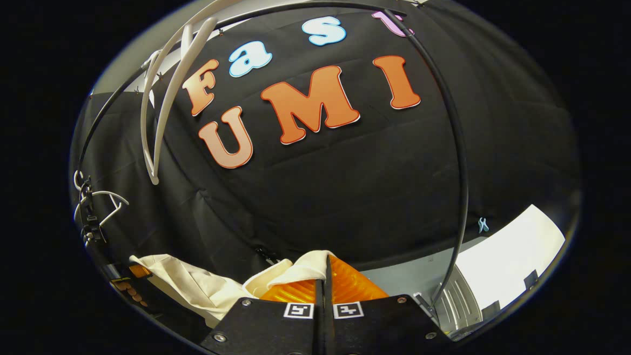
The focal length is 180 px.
How much distance separates the camera from the black rail tube at x=460, y=158? -> 23.4 cm
Could you check which is nearer to the camera, the spot at x=335, y=198 or the spot at x=308, y=113? -> the spot at x=308, y=113
Which is more close to camera, the spot at x=252, y=104 or the spot at x=413, y=195? -> the spot at x=252, y=104
Guess how far the spot at x=249, y=160 is from the lens. -> 86.2 cm
